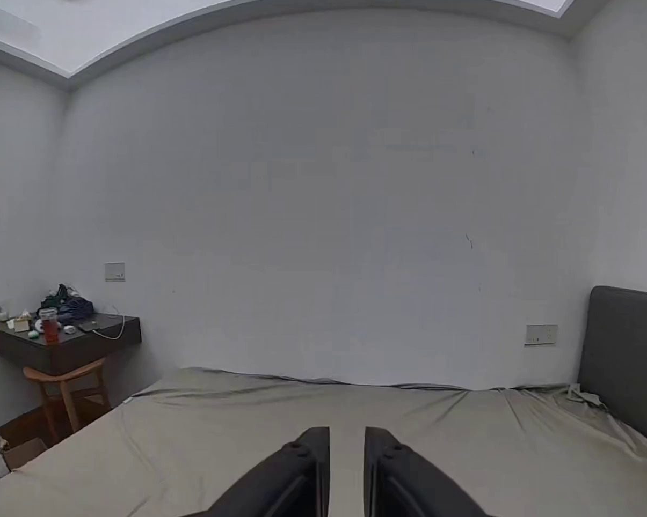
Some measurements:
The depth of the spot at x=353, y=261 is 4.1 feet.
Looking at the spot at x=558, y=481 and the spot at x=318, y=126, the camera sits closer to the spot at x=558, y=481.
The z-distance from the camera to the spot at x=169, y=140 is 4.6 feet.
